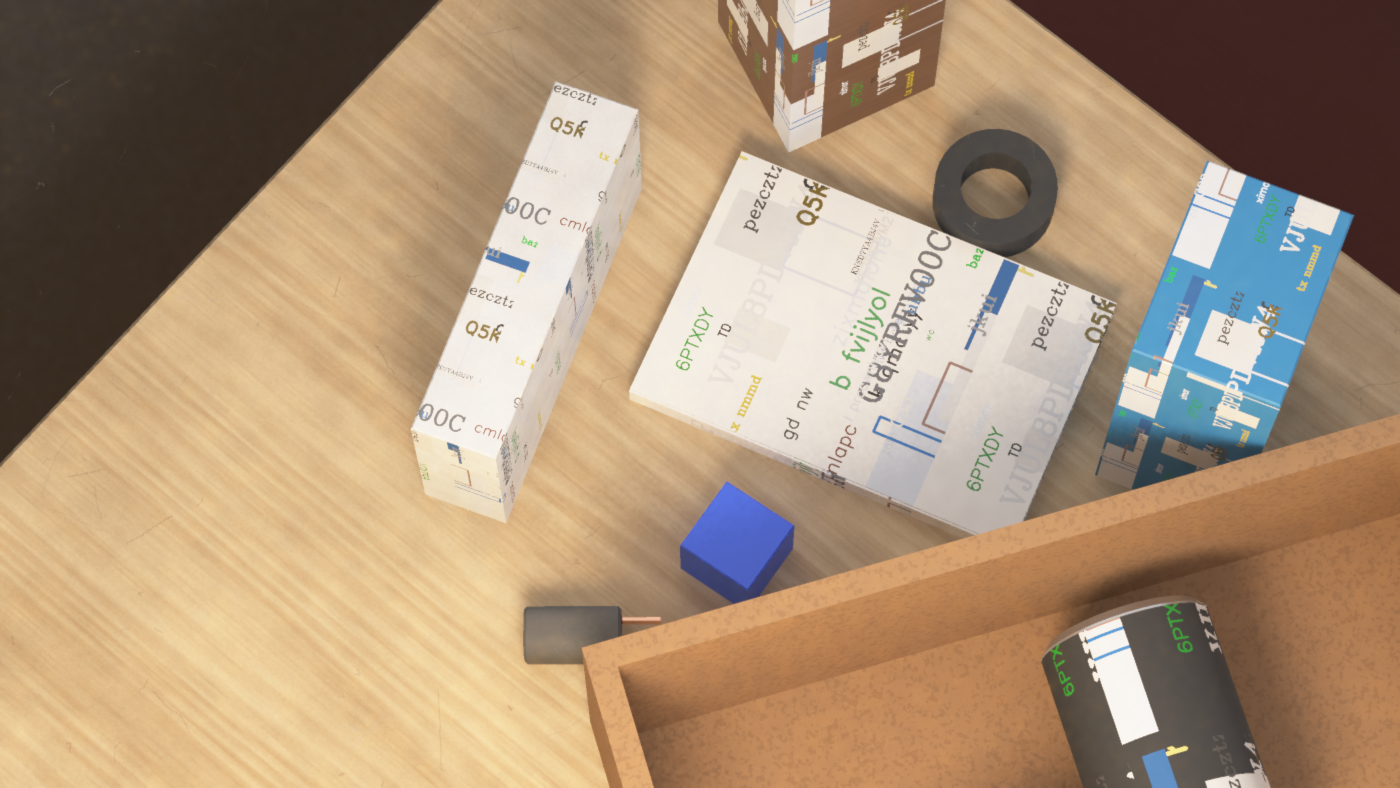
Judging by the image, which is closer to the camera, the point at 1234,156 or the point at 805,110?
the point at 805,110

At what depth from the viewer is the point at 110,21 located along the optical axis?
1.886m

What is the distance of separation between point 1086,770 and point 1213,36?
954mm

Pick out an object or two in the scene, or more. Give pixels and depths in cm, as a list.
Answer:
- box (1222, 329): 161.6 cm

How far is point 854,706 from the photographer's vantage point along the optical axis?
5.683ft

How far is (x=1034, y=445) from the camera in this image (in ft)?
5.778

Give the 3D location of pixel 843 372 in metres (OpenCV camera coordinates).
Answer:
(0.063, -0.009, 1.772)

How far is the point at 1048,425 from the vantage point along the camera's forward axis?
176.4cm

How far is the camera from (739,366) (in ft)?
5.818

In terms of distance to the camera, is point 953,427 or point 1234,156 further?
point 1234,156

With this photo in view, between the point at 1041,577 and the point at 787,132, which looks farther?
the point at 787,132

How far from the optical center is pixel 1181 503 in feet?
5.378

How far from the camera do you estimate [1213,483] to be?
5.387 feet

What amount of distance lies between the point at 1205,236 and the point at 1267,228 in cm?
2.6

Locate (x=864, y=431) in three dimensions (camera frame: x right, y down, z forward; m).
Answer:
(0.072, 0.016, 1.763)

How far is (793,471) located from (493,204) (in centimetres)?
18.5

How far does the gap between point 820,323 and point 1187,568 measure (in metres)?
0.195

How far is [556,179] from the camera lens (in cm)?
171.6
